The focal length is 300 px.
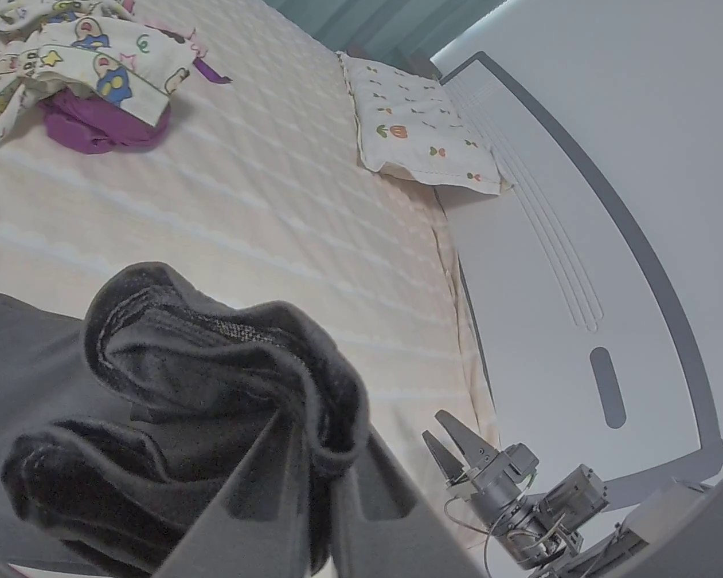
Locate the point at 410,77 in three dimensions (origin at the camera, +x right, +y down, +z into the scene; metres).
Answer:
(0.214, -0.803, 0.981)

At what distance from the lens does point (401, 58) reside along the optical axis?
1.22 meters

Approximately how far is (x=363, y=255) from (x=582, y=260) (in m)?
0.49

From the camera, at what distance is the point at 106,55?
0.16 m

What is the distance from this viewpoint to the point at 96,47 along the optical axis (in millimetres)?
153

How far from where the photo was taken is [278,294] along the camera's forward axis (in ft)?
1.15

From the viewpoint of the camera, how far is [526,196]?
28.44 inches

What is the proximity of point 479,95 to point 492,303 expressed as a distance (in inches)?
30.13

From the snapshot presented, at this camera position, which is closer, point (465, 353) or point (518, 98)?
point (465, 353)

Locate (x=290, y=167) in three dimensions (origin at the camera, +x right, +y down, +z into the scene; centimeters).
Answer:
(-11.6, -20.1, 45.8)

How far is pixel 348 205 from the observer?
0.54m

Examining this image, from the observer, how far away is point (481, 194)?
82.2 cm

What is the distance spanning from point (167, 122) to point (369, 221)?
1.301ft

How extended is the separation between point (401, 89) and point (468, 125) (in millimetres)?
259

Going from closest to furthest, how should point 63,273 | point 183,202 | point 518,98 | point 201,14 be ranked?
1. point 63,273
2. point 183,202
3. point 201,14
4. point 518,98

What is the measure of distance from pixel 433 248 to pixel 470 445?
54.2 centimetres

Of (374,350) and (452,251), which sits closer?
(374,350)

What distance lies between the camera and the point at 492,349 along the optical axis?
68.2 cm

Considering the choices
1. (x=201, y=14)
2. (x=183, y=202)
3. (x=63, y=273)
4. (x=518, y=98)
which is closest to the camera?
(x=63, y=273)

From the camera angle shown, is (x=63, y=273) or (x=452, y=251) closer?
(x=63, y=273)

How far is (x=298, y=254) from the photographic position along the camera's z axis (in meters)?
0.40

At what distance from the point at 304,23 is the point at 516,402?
1.67 m

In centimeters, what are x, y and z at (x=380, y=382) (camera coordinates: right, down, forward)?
(3.0, 13.6, 43.2)
